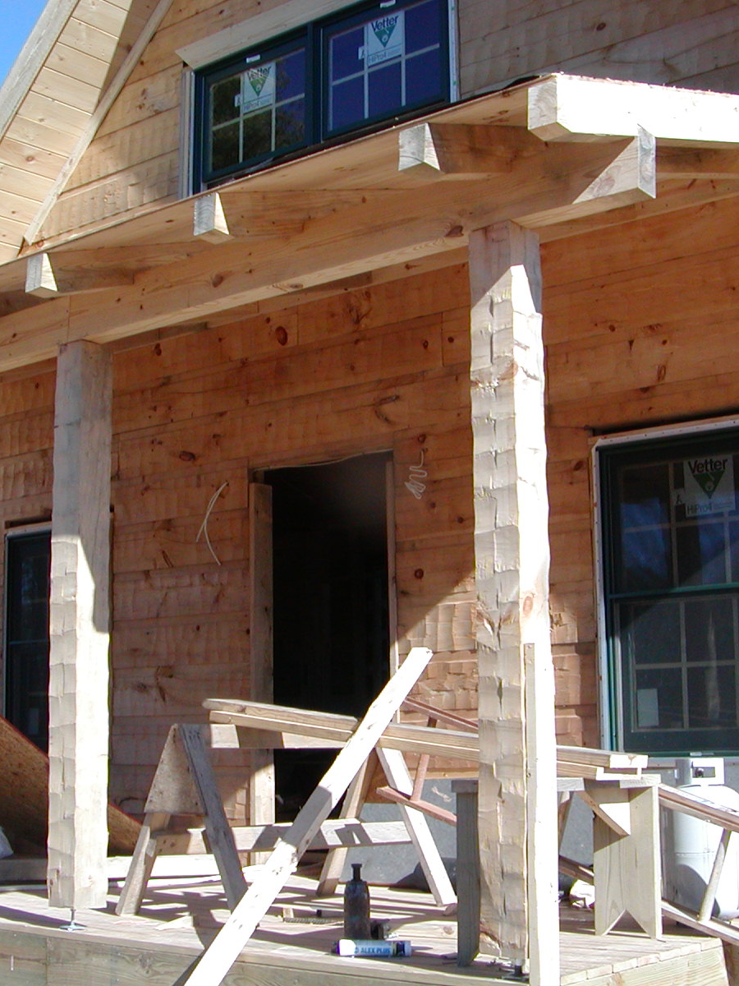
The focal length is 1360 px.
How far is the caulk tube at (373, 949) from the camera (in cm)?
458.6
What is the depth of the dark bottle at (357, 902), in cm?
492.2
